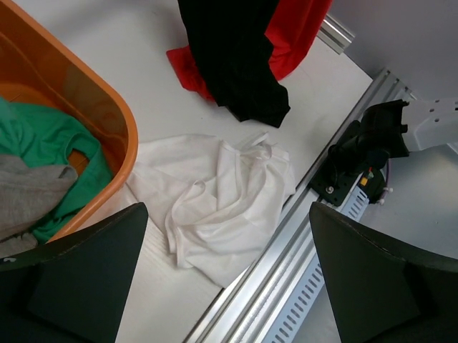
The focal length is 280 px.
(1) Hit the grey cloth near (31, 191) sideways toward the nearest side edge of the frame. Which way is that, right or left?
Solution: left
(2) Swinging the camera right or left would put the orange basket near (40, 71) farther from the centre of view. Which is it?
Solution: right
